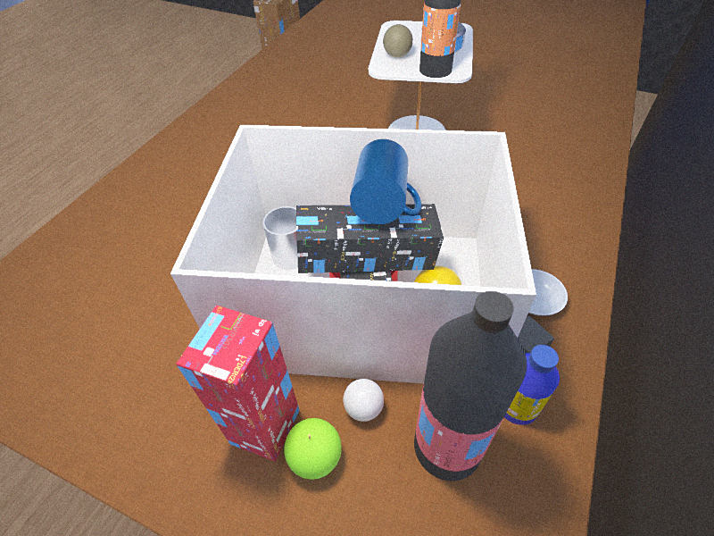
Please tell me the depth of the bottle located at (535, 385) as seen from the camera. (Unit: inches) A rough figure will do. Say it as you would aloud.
twenty-one inches
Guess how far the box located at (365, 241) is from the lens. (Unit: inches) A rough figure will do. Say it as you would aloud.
twenty-five inches
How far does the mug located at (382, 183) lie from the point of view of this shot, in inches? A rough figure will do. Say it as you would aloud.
twenty-three inches
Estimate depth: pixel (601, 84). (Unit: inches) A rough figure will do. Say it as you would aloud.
forty-six inches
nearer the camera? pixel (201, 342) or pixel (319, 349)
pixel (201, 342)
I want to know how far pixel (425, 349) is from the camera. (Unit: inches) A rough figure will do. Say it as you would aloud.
twenty-three inches
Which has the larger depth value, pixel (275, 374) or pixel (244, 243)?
pixel (244, 243)
